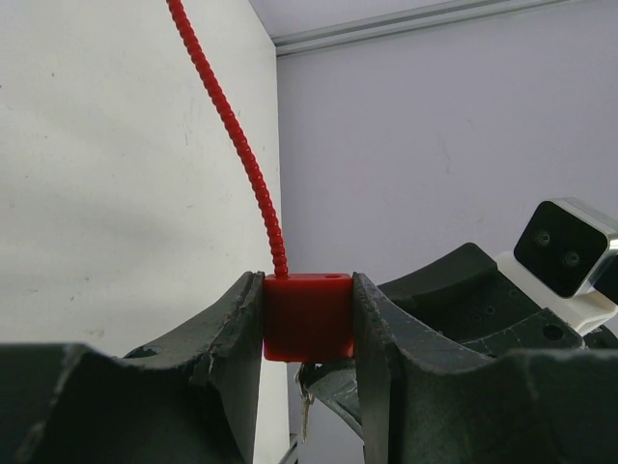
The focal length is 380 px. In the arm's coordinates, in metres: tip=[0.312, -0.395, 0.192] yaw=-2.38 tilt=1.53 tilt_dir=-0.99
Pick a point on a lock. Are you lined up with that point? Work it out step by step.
Lock: pixel (307, 314)
Where the gripper would land if lowered vertically: (309, 281)
Offset right in the picture: about -0.004 m
Offset up in the picture: about -0.014 m
Picture right, in the arm's axes = (cos(yaw), sin(yaw)) = (cos(-2.38), sin(-2.38)) = (-0.724, -0.690)
Picture up, in the arm's axes = (-sin(yaw), cos(yaw)) = (0.690, -0.724)
Move = offset right * picture right + offset up * picture up = -0.004 * (-0.724, -0.690) + (-0.014) * (0.690, -0.724) = (-0.007, 0.013) m
Goal = tip + move = (0.312, -0.395) + (-0.007, 0.013) = (0.305, -0.382) m
Distance to move = sqrt((-0.007)^2 + 0.013^2) = 0.015 m
Lined up (within 0.02 m)? 0.015 < 0.02, so yes
